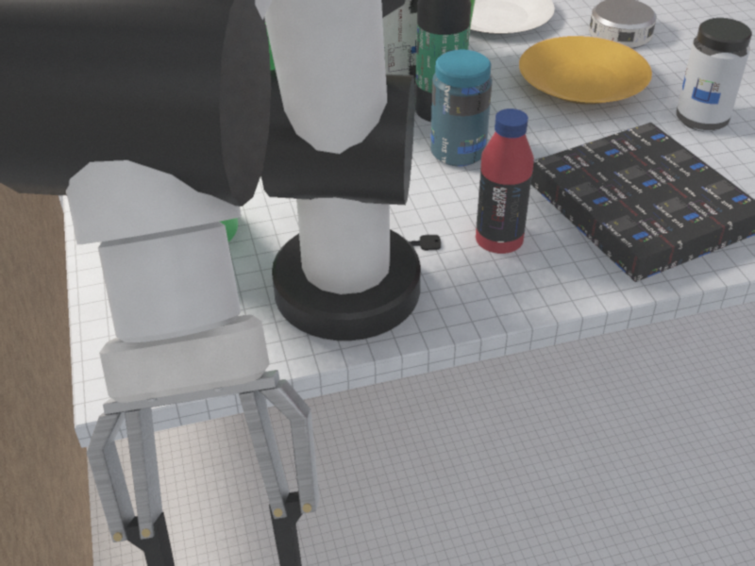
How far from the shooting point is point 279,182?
2.460 ft

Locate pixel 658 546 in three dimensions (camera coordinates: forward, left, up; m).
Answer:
(1.449, -0.438, -0.412)

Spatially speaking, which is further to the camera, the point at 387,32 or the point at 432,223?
the point at 387,32

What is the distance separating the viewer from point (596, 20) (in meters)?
1.231

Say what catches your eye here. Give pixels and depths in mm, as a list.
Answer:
- bottle [505, 184]: 874 mm

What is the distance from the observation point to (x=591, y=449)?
1587mm

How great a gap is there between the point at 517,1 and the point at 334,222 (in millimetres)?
688

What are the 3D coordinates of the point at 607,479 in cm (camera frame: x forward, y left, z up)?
(154.2, -38.2, -32.7)

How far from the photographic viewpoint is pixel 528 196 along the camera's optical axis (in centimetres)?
89.9

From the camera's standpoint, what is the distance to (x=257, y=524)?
1.486 m

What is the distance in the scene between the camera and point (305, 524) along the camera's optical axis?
148.5cm

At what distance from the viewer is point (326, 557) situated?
1.440 metres

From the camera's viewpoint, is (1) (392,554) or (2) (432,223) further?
(1) (392,554)

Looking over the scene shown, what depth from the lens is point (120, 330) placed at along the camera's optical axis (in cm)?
45.4

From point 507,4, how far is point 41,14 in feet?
3.307

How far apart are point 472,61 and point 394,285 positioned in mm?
286

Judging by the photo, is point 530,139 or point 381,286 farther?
point 530,139

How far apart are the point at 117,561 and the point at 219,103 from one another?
1.201 m
